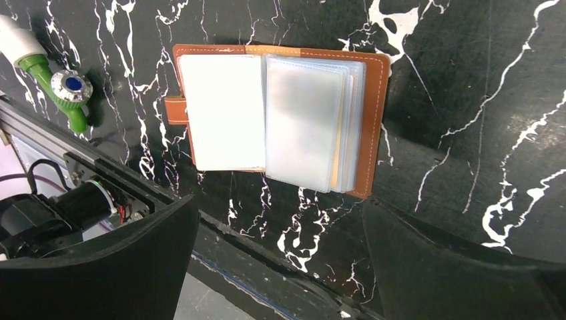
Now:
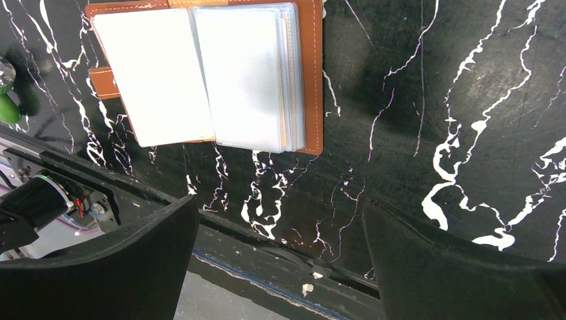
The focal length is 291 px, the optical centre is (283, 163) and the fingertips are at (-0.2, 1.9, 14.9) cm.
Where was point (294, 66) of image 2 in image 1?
[354, 117]
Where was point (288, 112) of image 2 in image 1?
[342, 156]
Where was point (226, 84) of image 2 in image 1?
[285, 125]
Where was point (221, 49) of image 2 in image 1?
[286, 94]
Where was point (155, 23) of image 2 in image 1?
[231, 66]
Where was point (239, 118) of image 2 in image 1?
[292, 156]
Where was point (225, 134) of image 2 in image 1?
[275, 168]
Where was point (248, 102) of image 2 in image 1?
[303, 143]
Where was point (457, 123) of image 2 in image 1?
[512, 188]
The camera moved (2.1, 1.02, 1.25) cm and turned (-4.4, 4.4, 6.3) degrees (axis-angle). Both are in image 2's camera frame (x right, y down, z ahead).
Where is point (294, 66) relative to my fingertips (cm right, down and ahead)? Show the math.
Match in image 1: (354, 117)
Lens distortion: small
Corrected for the turn = (354, 117) rotated by (4.4, -4.4, -6.3) degrees = (325, 88)
Shift in x = 325 − 294 = 31 px
Pixels from centre = 325 − 283 = 42 px
Depth = (focal length × move right − pixels from centre × move ahead) ÷ shift = (291 × 2.1 − 42 × 1.25) ÷ 31 = (611.1 − 52.5) ÷ 31 = 558.6 ÷ 31 = 18.0 cm
Right of the camera = (x − centre x) × depth ÷ focal length = (294 − 283) × 18.0 ÷ 291 = 0.7 cm
Down from the camera = (y − centre y) × depth ÷ focal length = (66 − 163) × 18.0 ÷ 291 = -6.0 cm
From the fingertips = (right, down, depth) − fingertips = (0.7, -6.0, 18.0) − (-0.2, 1.9, 14.9) = (0.9, -7.9, 3.1) cm
Is that point where the fingertips would close? no
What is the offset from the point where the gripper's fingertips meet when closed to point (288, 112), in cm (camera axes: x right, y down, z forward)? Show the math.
Match in image 1: (342, 156)
Lens distortion: small
Corrected for the turn = (342, 156) rotated by (4.4, -4.4, -6.3) degrees = (317, 129)
Shift in x = 317 − 288 = 29 px
Pixels from centre = 317 − 283 = 34 px
Depth = (focal length × move right − pixels from centre × move ahead) ÷ shift = (291 × 2.1 − 34 × 1.25) ÷ 29 = (611.1 − 42.5) ÷ 29 = 568.6 ÷ 29 = 19.6 cm
Right of the camera = (x − centre x) × depth ÷ focal length = (288 − 283) × 19.6 ÷ 291 = 0.3 cm
Down from the camera = (y − centre y) × depth ÷ focal length = (112 − 163) × 19.6 ÷ 291 = -3.4 cm
From the fingertips = (right, down, depth) − fingertips = (0.3, -3.4, 19.6) − (-0.2, 1.9, 14.9) = (0.5, -5.3, 4.7) cm
Is that point where the fingertips would close? no
